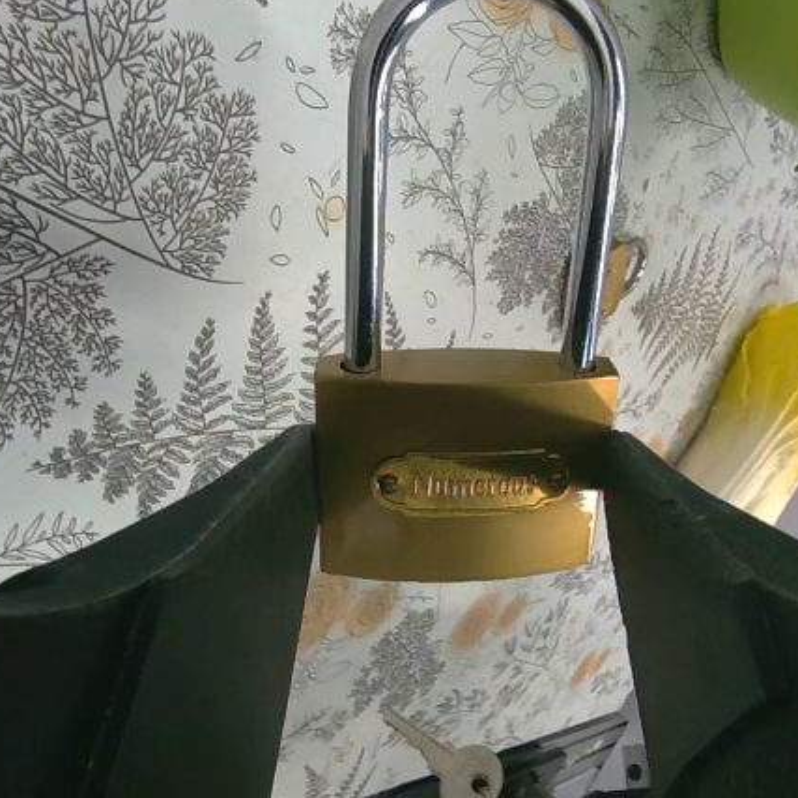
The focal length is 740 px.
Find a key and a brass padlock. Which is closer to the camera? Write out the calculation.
Key: at (468, 770), depth ≈ 23.2 cm
Brass padlock: at (451, 451), depth ≈ 13.8 cm
Compare the depths: 13.8 < 23.2
Answer: brass padlock
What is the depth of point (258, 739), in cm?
10.1
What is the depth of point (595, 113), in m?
0.125
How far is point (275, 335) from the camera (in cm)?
20.9
